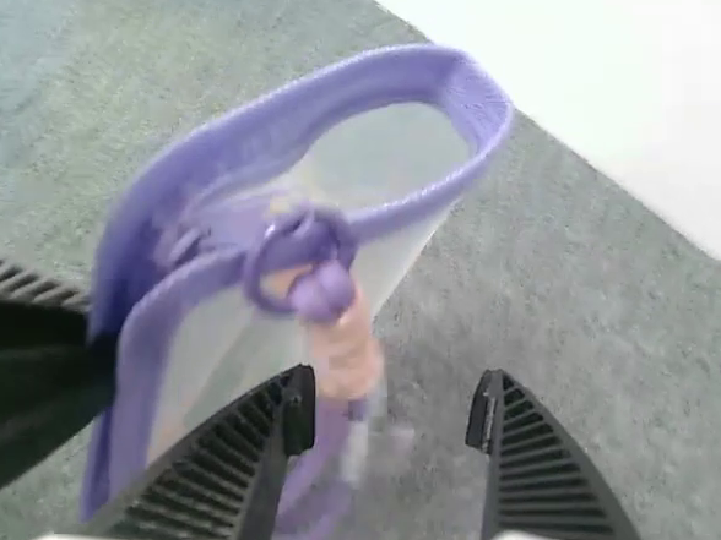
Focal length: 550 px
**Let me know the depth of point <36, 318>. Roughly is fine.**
122 mm

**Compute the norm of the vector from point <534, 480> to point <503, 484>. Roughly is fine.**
5 mm

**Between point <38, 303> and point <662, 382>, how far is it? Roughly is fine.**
354 mm

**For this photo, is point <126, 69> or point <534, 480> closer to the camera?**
point <534, 480>

